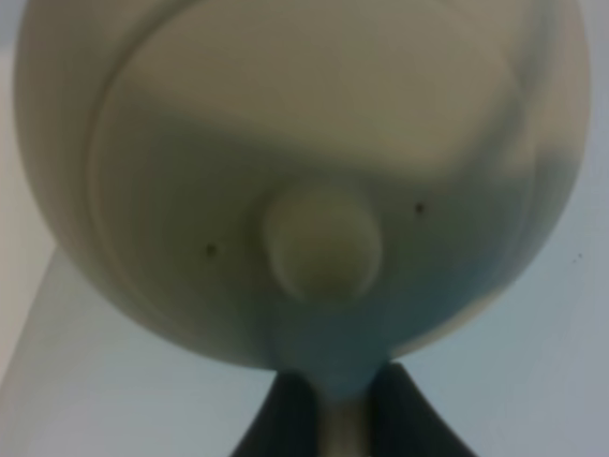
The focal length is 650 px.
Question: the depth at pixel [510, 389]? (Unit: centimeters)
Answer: Measured from the camera, pixel [510, 389] is 29.1 centimeters away.

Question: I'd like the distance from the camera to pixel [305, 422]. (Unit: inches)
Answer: The range from the camera to pixel [305, 422] is 3.8 inches.

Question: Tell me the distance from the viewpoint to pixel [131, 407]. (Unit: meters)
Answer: Looking through the camera, pixel [131, 407] is about 0.383 meters away.

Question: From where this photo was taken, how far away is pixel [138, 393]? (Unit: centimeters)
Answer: From where the picture was taken, pixel [138, 393] is about 37.7 centimeters away.

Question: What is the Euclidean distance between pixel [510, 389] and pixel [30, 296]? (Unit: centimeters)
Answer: The Euclidean distance from pixel [510, 389] to pixel [30, 296] measures 26.8 centimeters.

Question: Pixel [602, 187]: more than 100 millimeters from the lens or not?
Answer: yes

